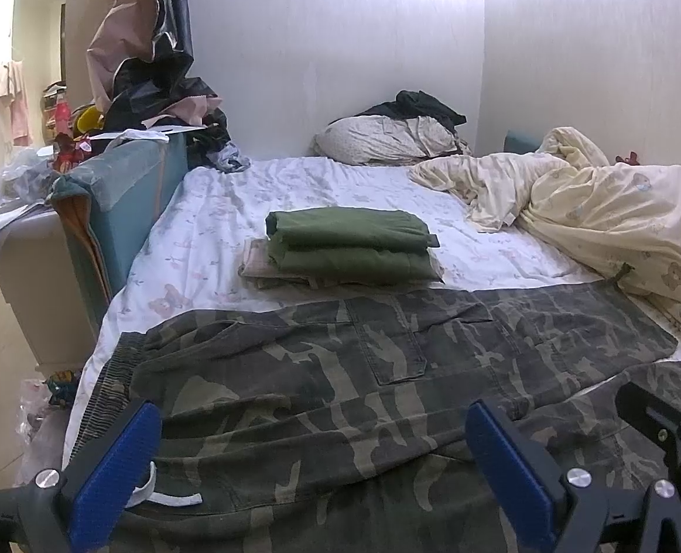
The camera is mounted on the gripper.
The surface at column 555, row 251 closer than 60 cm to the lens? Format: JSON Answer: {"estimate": false}
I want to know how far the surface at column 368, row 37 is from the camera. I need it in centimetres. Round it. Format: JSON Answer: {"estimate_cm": 142}
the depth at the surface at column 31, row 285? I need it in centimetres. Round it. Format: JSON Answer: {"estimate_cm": 60}
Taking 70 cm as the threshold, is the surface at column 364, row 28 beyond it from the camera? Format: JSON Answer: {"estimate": true}
